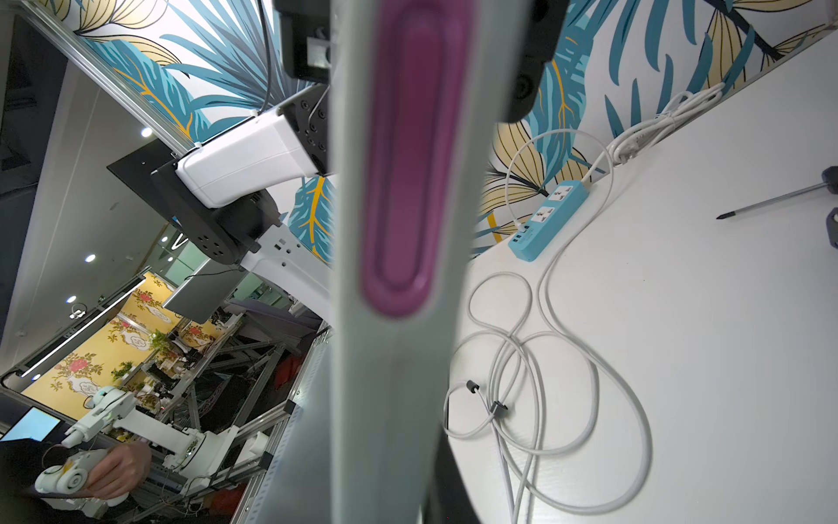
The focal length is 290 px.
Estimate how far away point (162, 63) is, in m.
0.59
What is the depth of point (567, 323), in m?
0.39
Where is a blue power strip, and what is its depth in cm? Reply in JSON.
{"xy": [563, 202], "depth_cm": 51.3}
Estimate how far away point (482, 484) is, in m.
0.34
